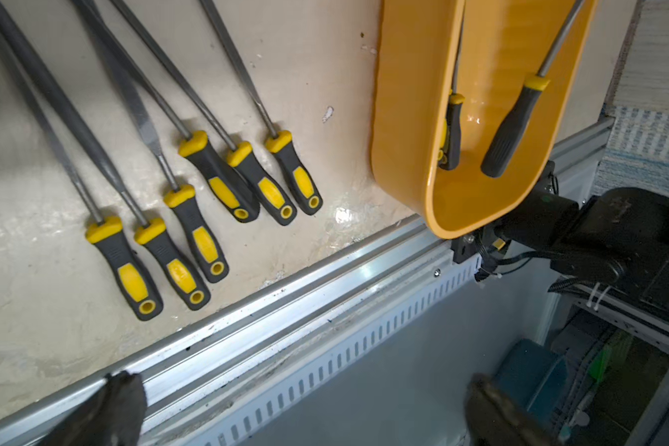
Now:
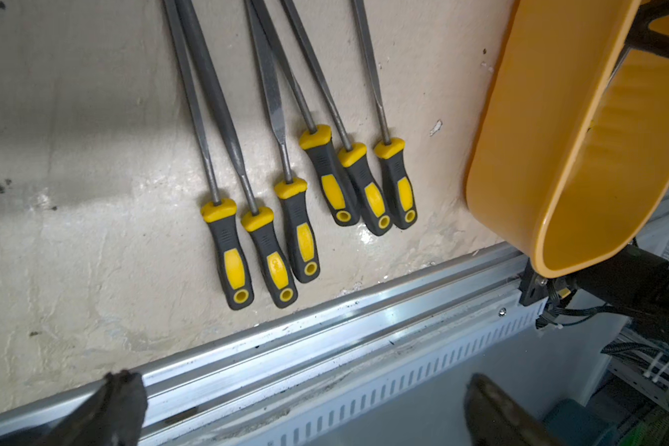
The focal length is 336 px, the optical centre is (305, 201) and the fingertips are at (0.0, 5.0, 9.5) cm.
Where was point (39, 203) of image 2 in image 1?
out of view
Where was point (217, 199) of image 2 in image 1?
[100, 219]
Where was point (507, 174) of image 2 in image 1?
[397, 149]
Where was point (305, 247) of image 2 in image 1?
[206, 249]
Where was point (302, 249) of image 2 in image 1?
[203, 252]
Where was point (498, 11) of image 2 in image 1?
out of view
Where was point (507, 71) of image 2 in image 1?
[386, 50]
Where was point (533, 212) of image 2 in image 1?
[419, 182]
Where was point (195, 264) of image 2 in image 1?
[95, 284]
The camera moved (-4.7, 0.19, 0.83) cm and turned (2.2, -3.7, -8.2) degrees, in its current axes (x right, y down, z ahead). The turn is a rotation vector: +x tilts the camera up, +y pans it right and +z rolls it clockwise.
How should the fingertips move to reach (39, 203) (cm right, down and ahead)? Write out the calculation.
In image 1: out of view, so can't triangulate
Estimated depth ≈ 13.2 cm
Right of the camera = (x − centre x) × depth ÷ focal length = (39 − 305) × 13.2 ÷ 336 = -10.4 cm
Down from the camera = (y − centre y) × depth ÷ focal length = (203 − 201) × 13.2 ÷ 336 = 0.1 cm
Offset = (right, down, depth) − fingertips = (-10.4, 0.1, 13.2) − (0.0, 5.0, 9.5) = (-10.4, -4.9, 3.7) cm
Between the fingers? no
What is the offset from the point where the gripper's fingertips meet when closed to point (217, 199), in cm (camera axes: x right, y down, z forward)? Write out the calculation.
In image 1: (100, 219)
Lens distortion: small
Corrected for the turn = (100, 219) rotated by (-2.2, 3.7, 8.2) degrees = (127, 204)
Parallax in x = 127 − 217 = -90 px
Pixels from centre = 127 − 305 = -178 px
Depth = (focal length × move right − pixels from centre × move ahead) ÷ parallax = (336 × (-4.7) − (-178) × 0.83) ÷ (-90) = (-1579.2 − (-147.74)) ÷ (-90) = -1431.46 ÷ (-90) = 15.9 cm
Right of the camera = (x − centre x) × depth ÷ focal length = (217 − 305) × 15.9 ÷ 336 = -4.2 cm
Down from the camera = (y − centre y) × depth ÷ focal length = (199 − 201) × 15.9 ÷ 336 = -0.1 cm
Offset = (right, down, depth) − fingertips = (-4.2, -0.1, 15.9) − (0.0, 5.0, 9.5) = (-4.2, -5.1, 6.4) cm
Between the fingers? no
